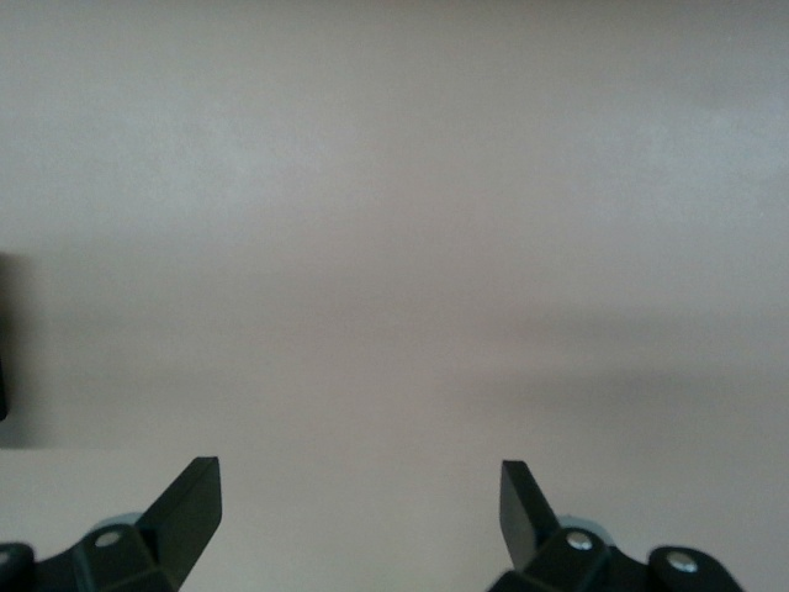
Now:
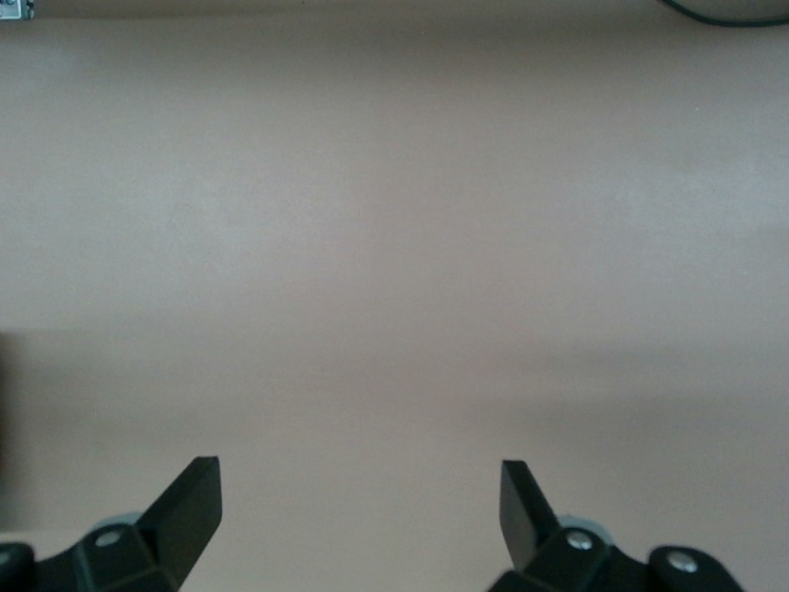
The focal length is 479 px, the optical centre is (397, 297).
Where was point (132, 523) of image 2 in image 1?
on the gripper
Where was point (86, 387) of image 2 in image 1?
[96, 311]
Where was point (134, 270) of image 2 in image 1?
[142, 193]
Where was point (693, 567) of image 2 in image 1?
on the gripper
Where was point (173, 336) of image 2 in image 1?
[182, 261]
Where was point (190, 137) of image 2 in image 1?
[198, 53]
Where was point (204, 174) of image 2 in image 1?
[213, 93]
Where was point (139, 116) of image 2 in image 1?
[144, 28]
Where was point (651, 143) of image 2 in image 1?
[678, 74]
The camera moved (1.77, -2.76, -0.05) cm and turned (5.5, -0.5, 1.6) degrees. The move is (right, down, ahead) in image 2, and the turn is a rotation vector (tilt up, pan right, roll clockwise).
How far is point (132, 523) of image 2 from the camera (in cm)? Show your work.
Same point in image 1: it moves with the camera, so can't triangulate
Estimated depth ~ 11.3 cm
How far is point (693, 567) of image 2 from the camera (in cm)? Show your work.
Same point in image 1: it moves with the camera, so can't triangulate
Estimated depth ~ 9.3 cm
